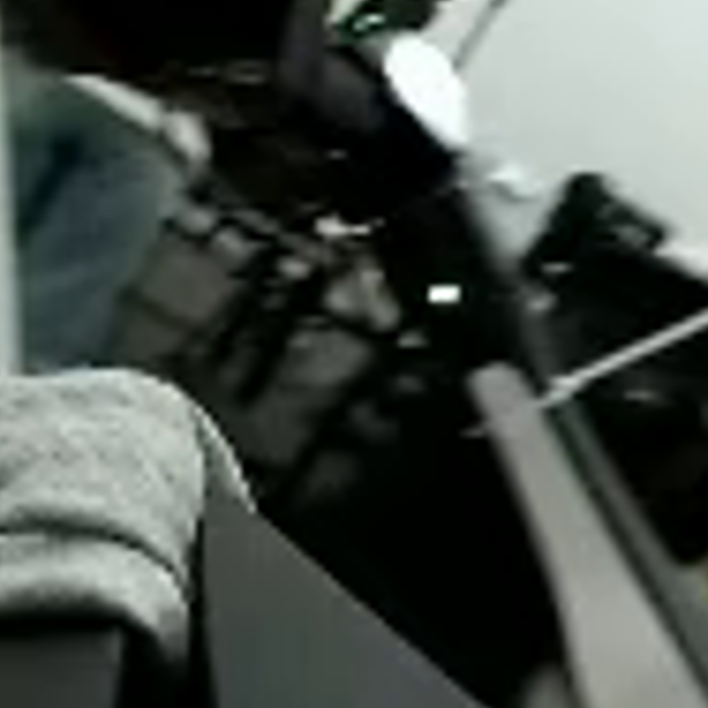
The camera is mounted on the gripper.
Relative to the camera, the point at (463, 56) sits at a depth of 429 centimeters.
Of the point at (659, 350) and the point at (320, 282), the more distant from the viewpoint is the point at (320, 282).
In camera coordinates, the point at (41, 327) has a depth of 251 centimeters.
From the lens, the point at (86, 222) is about 249 centimeters away.
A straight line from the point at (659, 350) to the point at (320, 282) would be 86 centimeters long.
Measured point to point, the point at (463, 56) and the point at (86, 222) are 198 centimeters apart.
